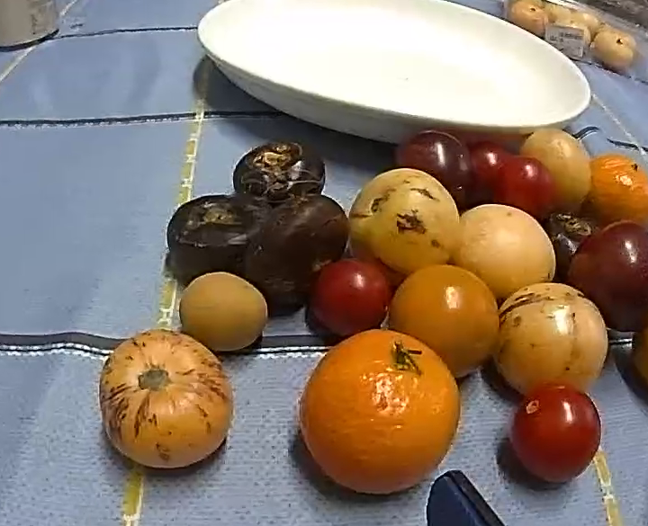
Not the pixel distance, the real one: how far is the striped yellow fruit near 165,396 from the empty white oval dish near 392,59 in inches? Answer in JSON.
Answer: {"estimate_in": 12.8}
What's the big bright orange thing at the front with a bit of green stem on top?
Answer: It looks like a mandarin or similar orange citrus fruit.
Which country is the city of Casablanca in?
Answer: Morocco
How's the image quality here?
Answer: A bit soft and grainy, but usable
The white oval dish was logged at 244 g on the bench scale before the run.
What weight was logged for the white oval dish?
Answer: 244 g
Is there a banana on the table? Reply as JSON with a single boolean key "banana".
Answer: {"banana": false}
